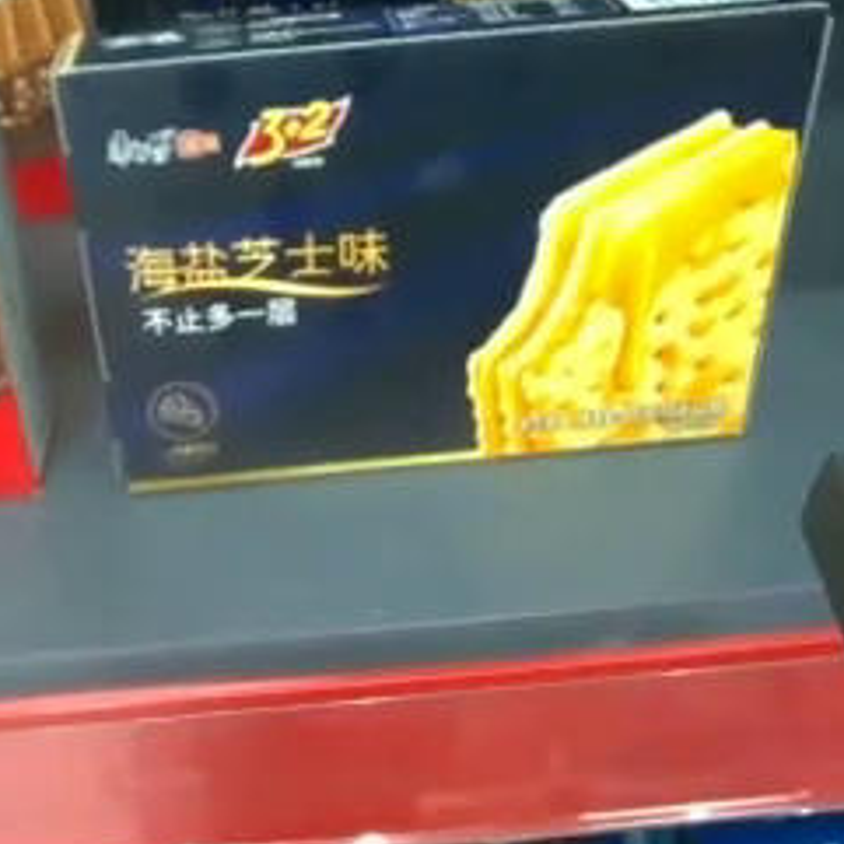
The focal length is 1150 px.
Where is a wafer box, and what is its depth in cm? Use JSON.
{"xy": [436, 204], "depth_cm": 23.6}
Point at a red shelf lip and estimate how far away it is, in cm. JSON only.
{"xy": [656, 733], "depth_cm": 23.1}
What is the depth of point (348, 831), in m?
0.236
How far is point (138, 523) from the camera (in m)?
0.261
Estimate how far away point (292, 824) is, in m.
0.236
